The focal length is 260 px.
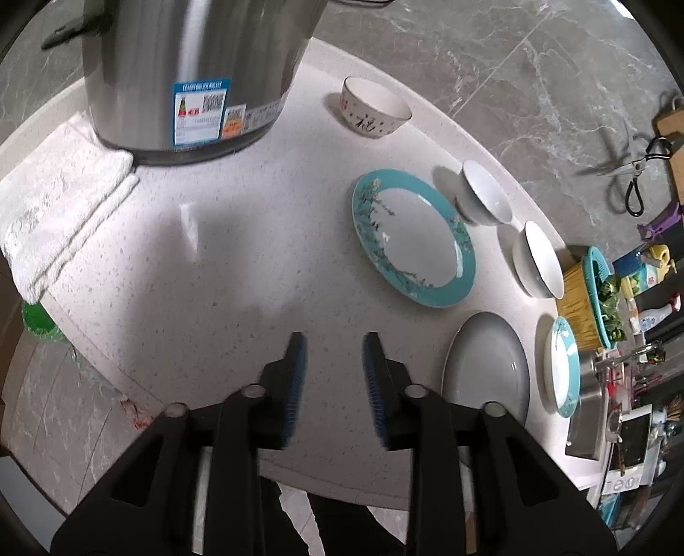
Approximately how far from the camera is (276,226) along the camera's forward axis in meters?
0.226

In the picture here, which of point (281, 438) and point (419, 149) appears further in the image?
point (419, 149)

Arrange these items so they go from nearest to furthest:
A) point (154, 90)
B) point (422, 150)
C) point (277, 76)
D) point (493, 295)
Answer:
point (154, 90) → point (277, 76) → point (493, 295) → point (422, 150)

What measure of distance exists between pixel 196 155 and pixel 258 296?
0.485 ft

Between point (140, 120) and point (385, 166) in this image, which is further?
point (385, 166)

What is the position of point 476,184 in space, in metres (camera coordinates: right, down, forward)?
(0.241, -0.149, 0.385)

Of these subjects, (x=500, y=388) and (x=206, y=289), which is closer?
(x=206, y=289)

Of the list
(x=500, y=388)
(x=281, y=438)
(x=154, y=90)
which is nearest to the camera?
(x=281, y=438)

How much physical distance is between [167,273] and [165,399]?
0.306 ft

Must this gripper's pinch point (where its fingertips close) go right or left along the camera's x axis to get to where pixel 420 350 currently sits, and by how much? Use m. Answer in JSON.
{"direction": "right", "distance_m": 0.081}

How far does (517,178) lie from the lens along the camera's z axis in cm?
40.4

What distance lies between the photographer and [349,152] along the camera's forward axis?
1.012 feet

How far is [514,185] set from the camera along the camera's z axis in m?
0.415

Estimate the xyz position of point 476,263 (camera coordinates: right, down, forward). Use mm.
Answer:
(195, -14, 325)

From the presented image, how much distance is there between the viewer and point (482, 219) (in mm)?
337

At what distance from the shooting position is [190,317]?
17.0 centimetres

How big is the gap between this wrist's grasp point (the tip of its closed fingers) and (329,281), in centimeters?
9.9

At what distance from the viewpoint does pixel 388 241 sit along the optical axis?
0.271m

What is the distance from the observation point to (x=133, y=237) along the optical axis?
17.0cm

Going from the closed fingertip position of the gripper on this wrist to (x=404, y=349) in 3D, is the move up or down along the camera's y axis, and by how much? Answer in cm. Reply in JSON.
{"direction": "down", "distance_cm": 3.4}

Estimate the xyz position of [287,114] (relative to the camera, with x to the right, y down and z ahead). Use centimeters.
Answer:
(-6.1, -20.5, 29.7)

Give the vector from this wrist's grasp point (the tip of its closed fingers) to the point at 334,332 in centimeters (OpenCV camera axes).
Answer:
(0.0, 1.3, 7.8)

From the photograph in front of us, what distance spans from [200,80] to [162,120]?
0.143 ft

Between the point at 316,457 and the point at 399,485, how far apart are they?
0.084m

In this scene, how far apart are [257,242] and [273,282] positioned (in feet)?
0.121

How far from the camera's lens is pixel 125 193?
0.177m

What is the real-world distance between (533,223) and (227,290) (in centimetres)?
55.2
